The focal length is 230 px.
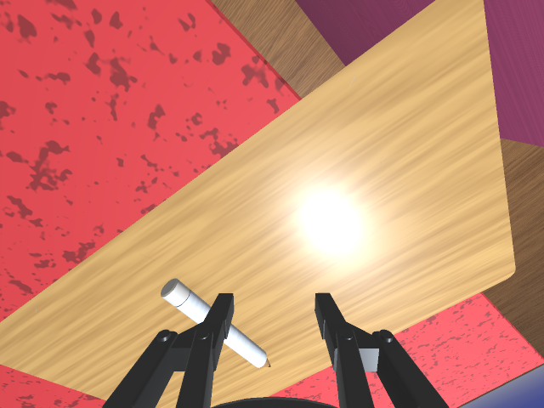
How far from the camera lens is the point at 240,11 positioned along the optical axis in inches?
32.70

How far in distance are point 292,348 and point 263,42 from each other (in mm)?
1016

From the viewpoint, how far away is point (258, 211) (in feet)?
0.500

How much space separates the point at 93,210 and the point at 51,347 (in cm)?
14.5

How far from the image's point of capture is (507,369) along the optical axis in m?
0.331

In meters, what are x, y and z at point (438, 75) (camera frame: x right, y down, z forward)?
(0.093, -0.072, 0.127)

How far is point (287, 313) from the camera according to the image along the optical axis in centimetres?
20.6

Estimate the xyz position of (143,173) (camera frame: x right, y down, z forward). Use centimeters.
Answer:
(-7.5, -1.7, 13.1)

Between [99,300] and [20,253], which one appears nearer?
[20,253]

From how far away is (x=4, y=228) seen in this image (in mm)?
135

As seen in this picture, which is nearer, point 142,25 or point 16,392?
point 142,25

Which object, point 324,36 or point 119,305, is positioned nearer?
point 119,305

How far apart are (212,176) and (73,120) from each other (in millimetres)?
73

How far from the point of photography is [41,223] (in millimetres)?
137

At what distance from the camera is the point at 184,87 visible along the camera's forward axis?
11.4 cm

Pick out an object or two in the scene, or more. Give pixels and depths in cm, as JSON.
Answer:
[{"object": "marker", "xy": [198, 314], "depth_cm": 17.1}]

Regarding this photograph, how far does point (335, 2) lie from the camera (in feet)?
2.173

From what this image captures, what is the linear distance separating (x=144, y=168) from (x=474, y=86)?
7.79 inches
